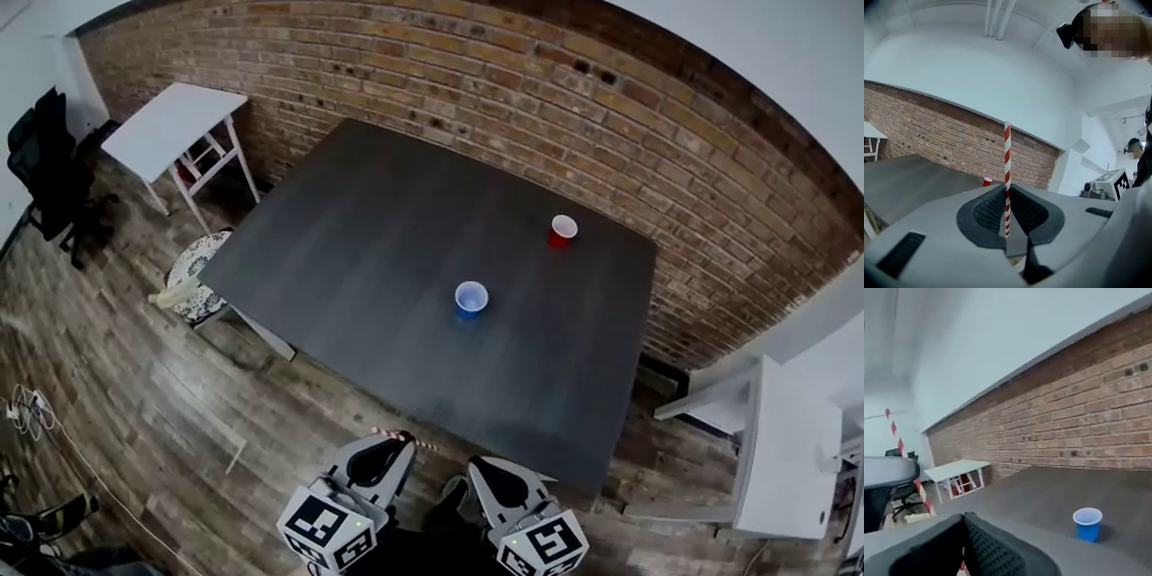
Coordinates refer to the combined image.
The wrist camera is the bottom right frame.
From this vantage point, how far off is point 897,379, in metres? Just the number. Answer: 3.63
Depth check: which is nearer the camera, point 938,440 or point 1002,397? Answer: point 1002,397
Depth comparison between point 995,399 and the blue cup at 1088,522: which is farther? Answer: point 995,399
Guess how far point 908,445 is from the lens. Answer in metres. Just the number. Answer: 3.68
Please tell me the depth of point 902,479 as seen from the camera. Answer in metres. Just the number. Answer: 0.14
Distance, the blue cup at 1088,522 to point 1002,397, in metres? Just the number. Answer: 1.20
